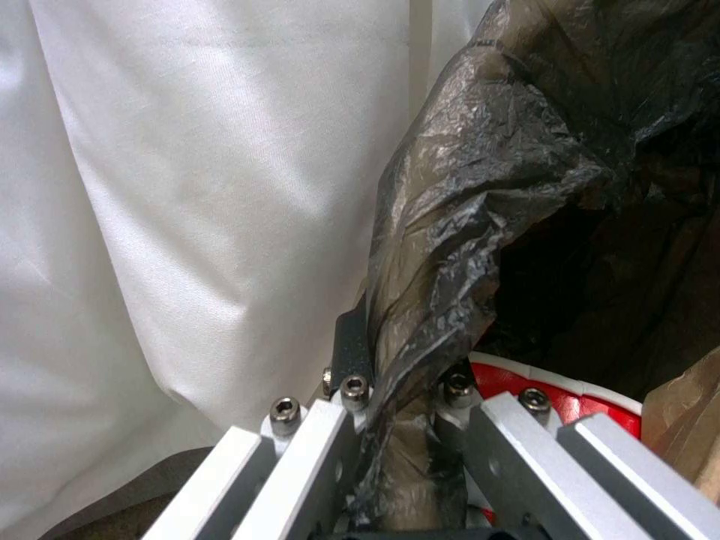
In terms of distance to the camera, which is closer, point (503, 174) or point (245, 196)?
point (503, 174)

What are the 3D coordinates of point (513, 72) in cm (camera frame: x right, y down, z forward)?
(4.4, -4.3, 10.3)

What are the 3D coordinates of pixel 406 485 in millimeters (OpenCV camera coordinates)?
(12, 41, 93)

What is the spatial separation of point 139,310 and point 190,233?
1.67 inches

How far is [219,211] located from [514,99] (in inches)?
4.30

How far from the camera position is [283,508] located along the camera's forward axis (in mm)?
69

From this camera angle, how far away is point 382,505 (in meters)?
0.094

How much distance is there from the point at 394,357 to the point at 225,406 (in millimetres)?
102

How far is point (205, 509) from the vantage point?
6.9 centimetres

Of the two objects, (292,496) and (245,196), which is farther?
(245,196)

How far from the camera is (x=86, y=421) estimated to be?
22.2 cm

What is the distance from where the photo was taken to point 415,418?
0.097 m

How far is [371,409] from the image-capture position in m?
0.097

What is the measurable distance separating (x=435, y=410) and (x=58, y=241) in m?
0.186

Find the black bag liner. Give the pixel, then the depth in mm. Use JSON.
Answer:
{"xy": [457, 226], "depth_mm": 95}

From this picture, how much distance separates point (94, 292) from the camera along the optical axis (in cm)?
19.0

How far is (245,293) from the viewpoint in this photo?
0.148 m

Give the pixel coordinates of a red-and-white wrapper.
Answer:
(554, 391)

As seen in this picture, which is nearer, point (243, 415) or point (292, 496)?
point (292, 496)
